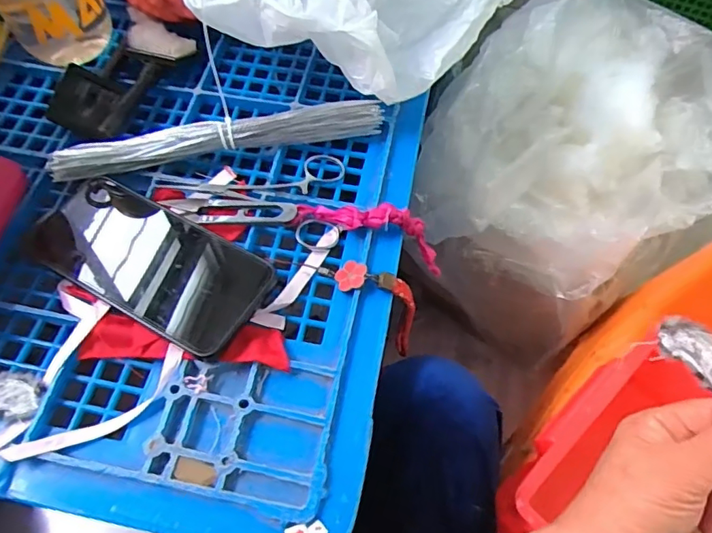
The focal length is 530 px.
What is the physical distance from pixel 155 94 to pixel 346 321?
263 mm

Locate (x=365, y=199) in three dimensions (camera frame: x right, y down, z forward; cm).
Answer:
(0.8, -5.2, 41.5)

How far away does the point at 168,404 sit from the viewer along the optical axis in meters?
0.326

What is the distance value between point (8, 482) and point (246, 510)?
0.459ft

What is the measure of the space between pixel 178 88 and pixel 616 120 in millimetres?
517

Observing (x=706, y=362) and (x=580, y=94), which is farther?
(x=580, y=94)

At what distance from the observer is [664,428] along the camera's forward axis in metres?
0.300

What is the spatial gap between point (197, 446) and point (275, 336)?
82mm

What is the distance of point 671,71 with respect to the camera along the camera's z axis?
0.764 m

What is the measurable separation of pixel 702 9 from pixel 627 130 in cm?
58.1

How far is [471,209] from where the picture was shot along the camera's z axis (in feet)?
1.875

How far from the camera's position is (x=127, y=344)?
345mm

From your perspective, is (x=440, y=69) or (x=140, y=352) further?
(x=440, y=69)

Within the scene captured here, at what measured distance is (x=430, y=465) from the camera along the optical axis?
0.358 metres

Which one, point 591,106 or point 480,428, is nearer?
point 480,428

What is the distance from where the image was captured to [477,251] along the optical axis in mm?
624

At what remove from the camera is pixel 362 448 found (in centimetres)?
32.4

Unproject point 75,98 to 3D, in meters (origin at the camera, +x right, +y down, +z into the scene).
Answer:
(-0.220, -0.132, 0.423)

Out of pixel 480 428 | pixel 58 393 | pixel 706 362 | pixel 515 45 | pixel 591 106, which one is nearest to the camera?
pixel 706 362

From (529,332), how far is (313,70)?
0.408 metres

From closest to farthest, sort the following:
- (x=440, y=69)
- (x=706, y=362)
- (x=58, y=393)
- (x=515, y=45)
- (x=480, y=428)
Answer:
(x=706, y=362) < (x=58, y=393) < (x=480, y=428) < (x=440, y=69) < (x=515, y=45)

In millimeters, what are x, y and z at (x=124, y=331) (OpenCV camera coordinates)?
(-148, 42, 343)

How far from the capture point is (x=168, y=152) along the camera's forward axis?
417 millimetres
